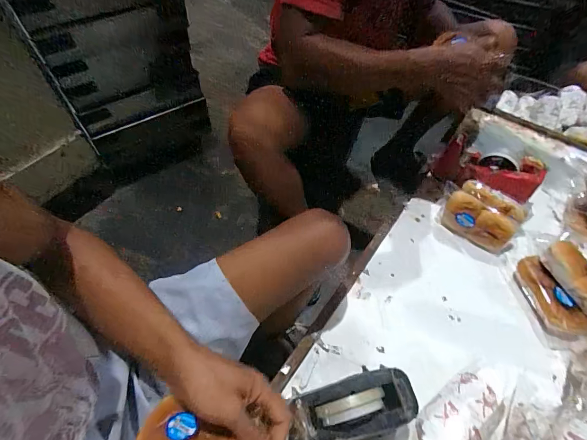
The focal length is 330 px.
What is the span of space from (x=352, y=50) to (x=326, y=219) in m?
0.283

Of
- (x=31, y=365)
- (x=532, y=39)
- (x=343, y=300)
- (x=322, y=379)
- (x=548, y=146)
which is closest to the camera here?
(x=31, y=365)

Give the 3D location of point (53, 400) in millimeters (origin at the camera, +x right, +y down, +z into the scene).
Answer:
(-219, 165, 303)

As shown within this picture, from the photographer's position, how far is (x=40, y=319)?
10.59 inches

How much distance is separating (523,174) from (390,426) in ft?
1.804

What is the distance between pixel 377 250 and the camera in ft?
2.215

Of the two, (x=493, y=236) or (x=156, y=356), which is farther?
(x=493, y=236)

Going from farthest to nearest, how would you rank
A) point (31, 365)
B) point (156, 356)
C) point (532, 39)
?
point (532, 39)
point (156, 356)
point (31, 365)

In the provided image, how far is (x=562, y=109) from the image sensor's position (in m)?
0.975

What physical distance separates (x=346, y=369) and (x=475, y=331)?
247 millimetres

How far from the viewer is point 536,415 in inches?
18.74

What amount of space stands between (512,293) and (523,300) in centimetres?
2.0

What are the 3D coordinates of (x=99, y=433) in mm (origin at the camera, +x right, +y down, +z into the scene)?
(-210, 231, 361)

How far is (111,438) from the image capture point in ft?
1.212

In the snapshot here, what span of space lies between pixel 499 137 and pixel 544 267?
0.410 metres

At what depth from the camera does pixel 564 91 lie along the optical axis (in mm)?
1020

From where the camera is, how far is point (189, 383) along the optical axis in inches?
12.15

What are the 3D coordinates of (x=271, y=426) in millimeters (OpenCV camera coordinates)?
(-22, 206, 332)

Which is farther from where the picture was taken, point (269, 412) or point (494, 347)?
point (494, 347)

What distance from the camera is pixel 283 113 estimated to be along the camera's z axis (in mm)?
591

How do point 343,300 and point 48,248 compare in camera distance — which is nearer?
point 48,248

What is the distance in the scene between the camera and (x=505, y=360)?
0.562 metres

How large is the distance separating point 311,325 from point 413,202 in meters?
0.357
